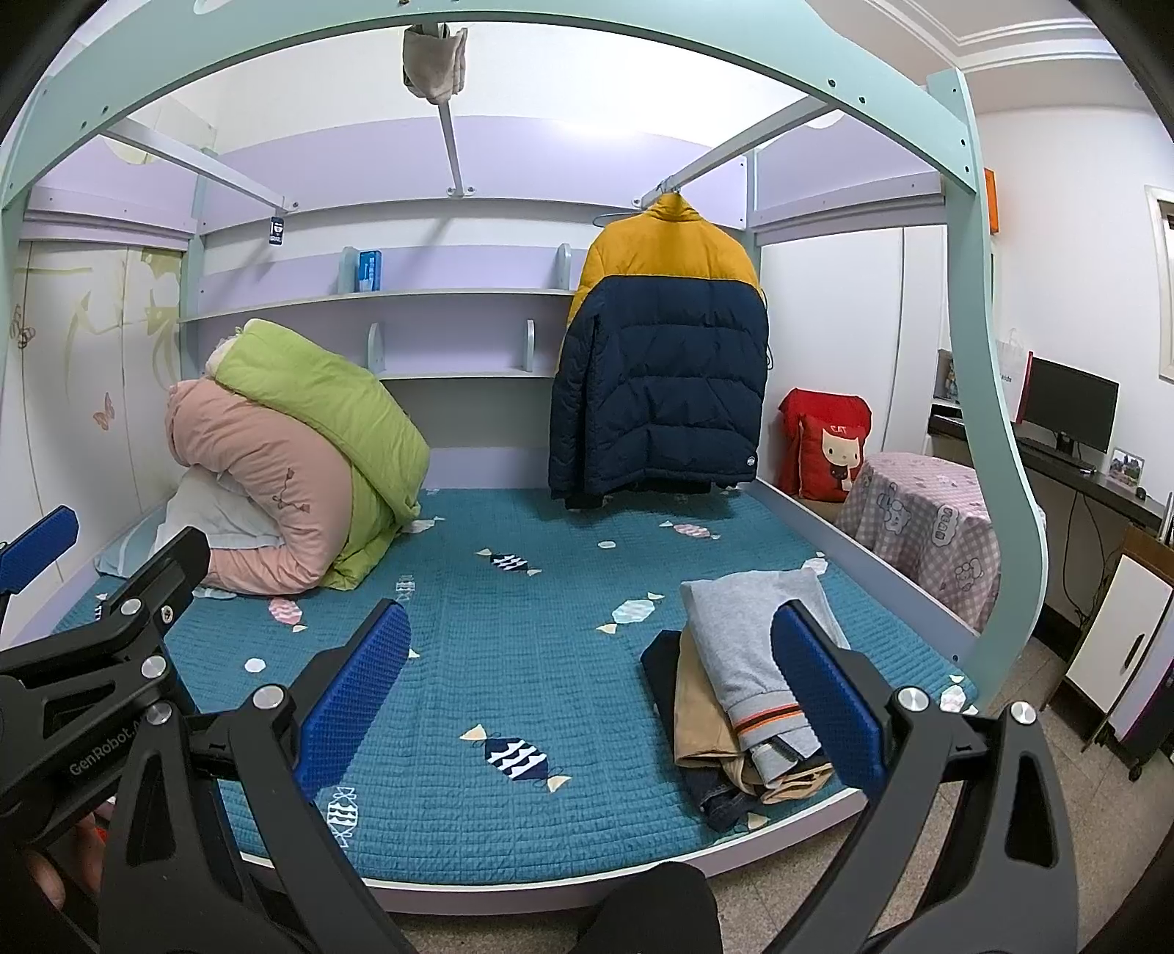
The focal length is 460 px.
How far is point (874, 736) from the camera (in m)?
0.063
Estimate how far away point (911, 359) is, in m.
1.584
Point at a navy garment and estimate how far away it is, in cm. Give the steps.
Position in the image: (658, 392)
Edge pixels: (655, 479), (663, 276)
Span in the image = sqrt((663 - 655)**2 + (479 - 276)**2) = 203 px
Real span ~ 51.8 cm
Depth = focal length * real span / span in the image = 460 * 51.8 / 203 = 117.4 cm
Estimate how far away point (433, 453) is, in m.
1.358
